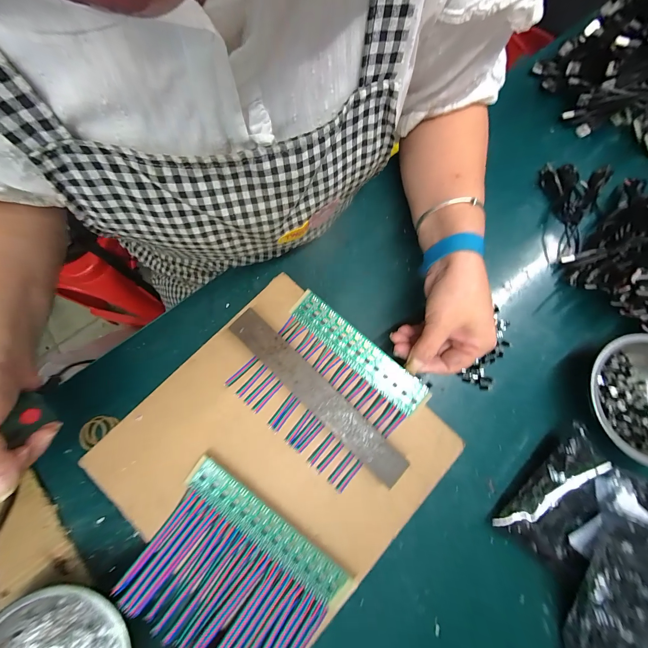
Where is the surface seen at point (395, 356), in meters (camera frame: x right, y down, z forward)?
(0.074, 0.033, 0.285)

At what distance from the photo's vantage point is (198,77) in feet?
0.52

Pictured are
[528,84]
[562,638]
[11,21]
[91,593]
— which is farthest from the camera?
[528,84]

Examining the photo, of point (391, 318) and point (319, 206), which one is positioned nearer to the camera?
point (319, 206)

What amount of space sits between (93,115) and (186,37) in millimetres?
72

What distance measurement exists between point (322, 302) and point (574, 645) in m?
0.39

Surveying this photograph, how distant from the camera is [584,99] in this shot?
1.188 ft

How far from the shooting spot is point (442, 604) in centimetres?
27.2

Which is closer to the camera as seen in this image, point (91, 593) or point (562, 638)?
point (91, 593)

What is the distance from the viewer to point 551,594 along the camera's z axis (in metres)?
0.27

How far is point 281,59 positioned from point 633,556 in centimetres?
48.3

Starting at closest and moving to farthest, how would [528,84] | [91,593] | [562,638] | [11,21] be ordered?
[11,21] < [91,593] < [562,638] < [528,84]

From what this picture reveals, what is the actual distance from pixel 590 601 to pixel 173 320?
0.49m

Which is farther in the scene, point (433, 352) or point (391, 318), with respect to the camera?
point (391, 318)

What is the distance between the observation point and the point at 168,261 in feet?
1.24

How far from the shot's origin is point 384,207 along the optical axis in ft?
1.16

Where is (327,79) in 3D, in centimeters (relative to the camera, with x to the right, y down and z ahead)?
(0.2, -16.4, 18.3)

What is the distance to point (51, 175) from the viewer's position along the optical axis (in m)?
0.17

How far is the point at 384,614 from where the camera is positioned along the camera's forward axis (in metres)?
0.27

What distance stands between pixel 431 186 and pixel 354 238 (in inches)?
4.05

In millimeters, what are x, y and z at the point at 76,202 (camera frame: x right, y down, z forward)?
(-176, -86, 195)

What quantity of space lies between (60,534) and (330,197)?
423mm

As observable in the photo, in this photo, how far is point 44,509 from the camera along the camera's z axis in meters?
0.27
